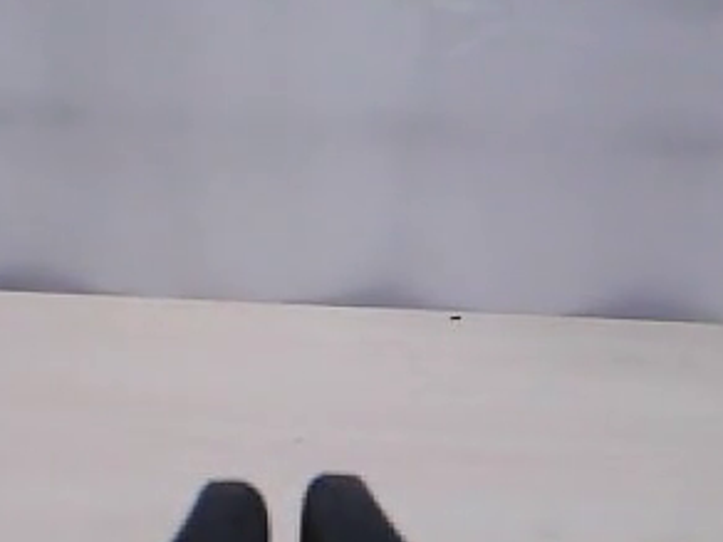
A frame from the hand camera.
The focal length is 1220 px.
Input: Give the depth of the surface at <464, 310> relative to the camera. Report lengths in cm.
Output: 76.7
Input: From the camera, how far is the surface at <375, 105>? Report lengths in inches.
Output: 27.7
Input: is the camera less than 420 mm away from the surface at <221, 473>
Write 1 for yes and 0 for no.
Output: 0
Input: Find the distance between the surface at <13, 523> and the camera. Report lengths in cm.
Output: 50.9
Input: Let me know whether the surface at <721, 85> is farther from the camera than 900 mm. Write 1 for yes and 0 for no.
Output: 0
